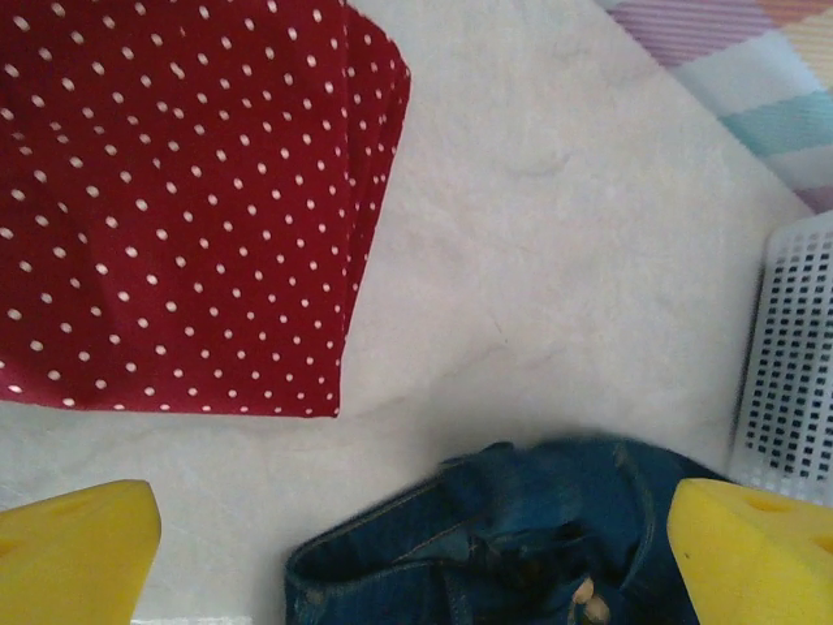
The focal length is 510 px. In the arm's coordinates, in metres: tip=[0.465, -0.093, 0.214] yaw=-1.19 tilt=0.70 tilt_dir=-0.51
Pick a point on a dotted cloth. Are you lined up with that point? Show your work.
Dotted cloth: pixel (198, 152)
Spot straight below the gripper: (219, 389)
Error right in the image: about -0.009 m
Error up in the image: about 0.095 m
Image right, in the arm's axes = (cos(yaw), sin(yaw)) = (cos(-1.19), sin(-1.19)) = (0.372, -0.928)
Image up, in the arm's axes = (-sin(yaw), cos(yaw)) = (0.928, 0.372)
Move = error right * image right + error up * image up = -0.009 * (0.372, -0.928) + 0.095 * (0.928, 0.372) = (0.085, 0.044) m
New position = tip + move = (0.465, -0.093) + (0.085, 0.044) = (0.550, -0.049) m
Length of the move = sqrt(0.085^2 + 0.044^2) = 0.096 m
Lined up (within 0.02 m)? 0.096 >= 0.02, so no
